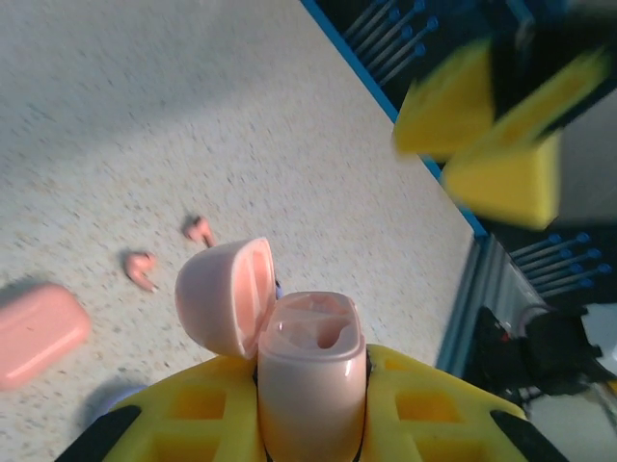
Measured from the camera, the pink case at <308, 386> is 6 centimetres away.
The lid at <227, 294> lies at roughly 7 centimetres from the camera.
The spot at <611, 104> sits 12 centimetres from the camera.
